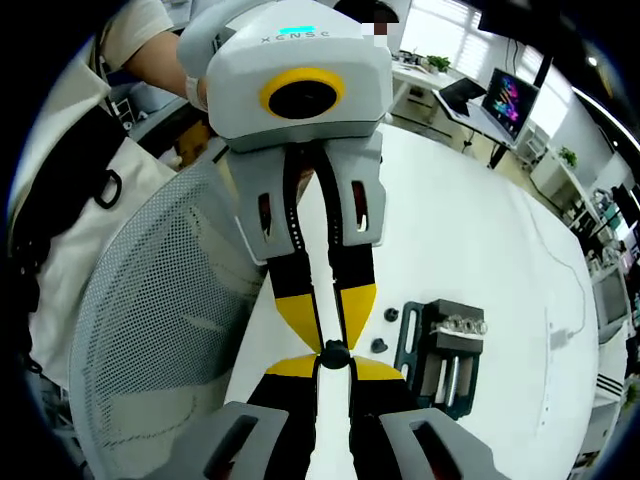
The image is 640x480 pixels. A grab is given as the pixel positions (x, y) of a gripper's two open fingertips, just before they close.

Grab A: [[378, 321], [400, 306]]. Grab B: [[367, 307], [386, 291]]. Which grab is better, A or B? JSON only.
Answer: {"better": "A", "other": "misses"}

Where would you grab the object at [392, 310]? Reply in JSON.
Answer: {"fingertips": [[390, 303], [392, 327]]}

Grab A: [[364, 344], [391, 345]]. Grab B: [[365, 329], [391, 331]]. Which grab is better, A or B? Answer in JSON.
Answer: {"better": "A", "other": "misses"}

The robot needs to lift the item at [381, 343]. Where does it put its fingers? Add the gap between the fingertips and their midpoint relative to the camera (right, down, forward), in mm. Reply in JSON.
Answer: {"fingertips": [[374, 331], [381, 361]], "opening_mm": 39, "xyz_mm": [58, 109, 233]}

